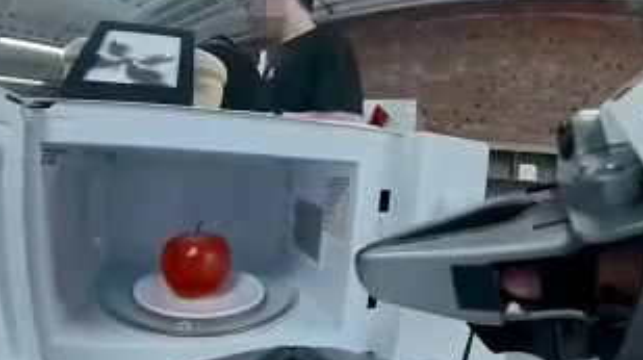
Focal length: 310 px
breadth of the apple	76 millimetres
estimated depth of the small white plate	354 millimetres
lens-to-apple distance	318 millimetres
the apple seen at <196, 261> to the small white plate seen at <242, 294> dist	72 millimetres
